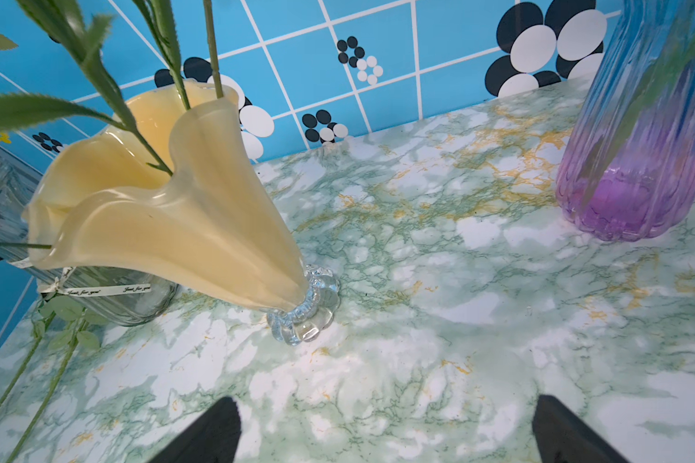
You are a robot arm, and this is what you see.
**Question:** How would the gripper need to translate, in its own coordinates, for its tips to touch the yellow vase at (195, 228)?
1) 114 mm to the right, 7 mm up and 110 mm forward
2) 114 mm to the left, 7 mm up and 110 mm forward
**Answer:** 2

